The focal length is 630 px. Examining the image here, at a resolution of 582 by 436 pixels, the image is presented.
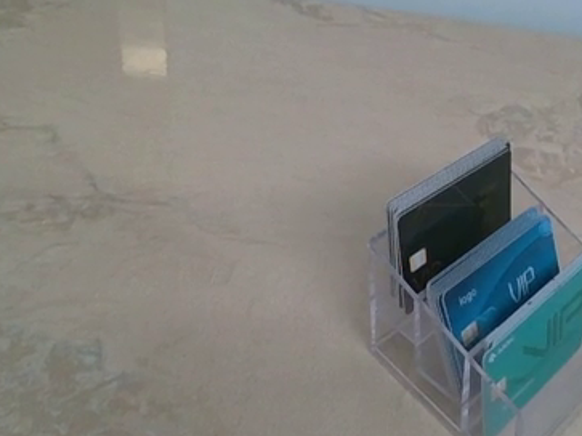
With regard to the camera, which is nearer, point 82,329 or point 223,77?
point 82,329

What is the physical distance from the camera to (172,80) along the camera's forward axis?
1.473 feet

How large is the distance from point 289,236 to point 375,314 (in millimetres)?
83

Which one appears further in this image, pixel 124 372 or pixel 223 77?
pixel 223 77

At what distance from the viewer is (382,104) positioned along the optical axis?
17.97 inches

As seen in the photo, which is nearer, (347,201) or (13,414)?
(13,414)

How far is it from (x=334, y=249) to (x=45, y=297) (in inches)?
6.02

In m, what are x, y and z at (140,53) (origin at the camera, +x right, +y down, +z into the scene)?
(-0.105, -0.116, 0.466)

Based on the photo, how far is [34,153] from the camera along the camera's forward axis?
0.389 metres

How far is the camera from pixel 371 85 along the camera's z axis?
470 millimetres

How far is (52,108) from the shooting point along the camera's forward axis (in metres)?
0.418

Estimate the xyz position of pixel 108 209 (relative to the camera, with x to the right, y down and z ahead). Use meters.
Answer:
(-0.102, -0.004, 0.365)

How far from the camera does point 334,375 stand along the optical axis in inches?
12.03

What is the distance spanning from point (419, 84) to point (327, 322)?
0.233 meters

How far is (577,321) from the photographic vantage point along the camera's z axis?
1.019 ft

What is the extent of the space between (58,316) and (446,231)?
19.3 cm

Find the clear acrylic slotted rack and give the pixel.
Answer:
(416, 363)

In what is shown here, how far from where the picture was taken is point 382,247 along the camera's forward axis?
0.945 feet
